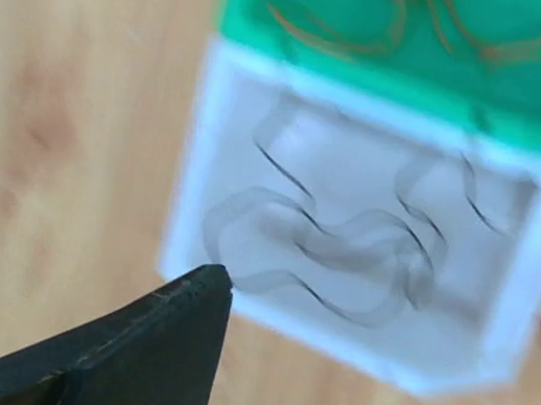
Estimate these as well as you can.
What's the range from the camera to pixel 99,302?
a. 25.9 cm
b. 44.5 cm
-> b
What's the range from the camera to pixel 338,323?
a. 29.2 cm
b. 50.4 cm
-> a
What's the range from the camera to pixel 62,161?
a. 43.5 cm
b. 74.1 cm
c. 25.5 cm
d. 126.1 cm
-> a
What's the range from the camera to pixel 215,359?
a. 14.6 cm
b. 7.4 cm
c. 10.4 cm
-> a
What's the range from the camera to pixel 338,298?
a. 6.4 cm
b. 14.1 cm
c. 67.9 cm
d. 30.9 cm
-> d
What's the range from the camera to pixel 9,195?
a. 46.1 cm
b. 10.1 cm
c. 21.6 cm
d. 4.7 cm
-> a
